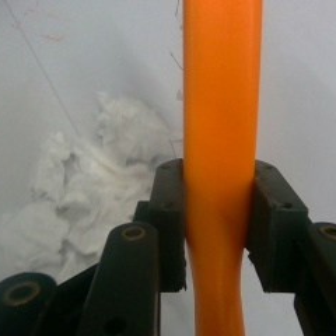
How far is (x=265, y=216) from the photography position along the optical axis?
0.258 feet

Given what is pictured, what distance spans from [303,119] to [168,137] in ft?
0.35

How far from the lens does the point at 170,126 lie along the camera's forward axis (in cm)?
23.7

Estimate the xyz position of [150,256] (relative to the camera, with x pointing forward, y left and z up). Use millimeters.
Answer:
(64, 4, -19)

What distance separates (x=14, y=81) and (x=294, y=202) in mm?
252

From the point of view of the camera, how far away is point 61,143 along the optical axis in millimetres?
237

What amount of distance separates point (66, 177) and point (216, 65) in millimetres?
174

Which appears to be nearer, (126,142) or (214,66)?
(214,66)

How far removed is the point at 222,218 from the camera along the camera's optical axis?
9.0cm

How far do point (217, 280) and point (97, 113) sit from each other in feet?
0.60

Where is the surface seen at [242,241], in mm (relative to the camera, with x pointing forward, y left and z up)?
(94, -23, -23)

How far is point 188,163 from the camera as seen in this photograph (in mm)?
90

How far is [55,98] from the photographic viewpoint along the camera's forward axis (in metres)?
0.25

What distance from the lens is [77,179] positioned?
227 mm

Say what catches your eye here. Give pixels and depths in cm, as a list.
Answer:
- glossy orange handle (220,105): 8.3 cm

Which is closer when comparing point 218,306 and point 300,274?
point 300,274

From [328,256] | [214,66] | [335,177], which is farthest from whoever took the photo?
[335,177]

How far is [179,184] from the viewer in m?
0.09
